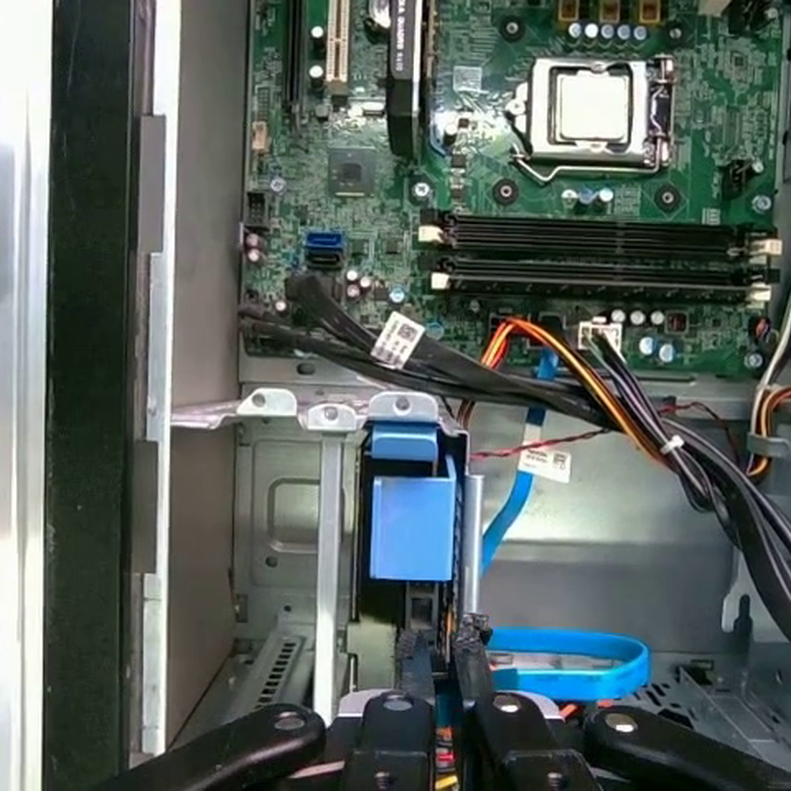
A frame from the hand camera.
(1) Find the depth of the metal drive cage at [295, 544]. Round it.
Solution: 32 centimeters
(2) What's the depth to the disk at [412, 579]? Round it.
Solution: 17 centimeters
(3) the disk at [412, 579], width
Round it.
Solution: 2 centimeters
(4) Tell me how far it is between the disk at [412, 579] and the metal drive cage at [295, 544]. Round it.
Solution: 17 centimeters
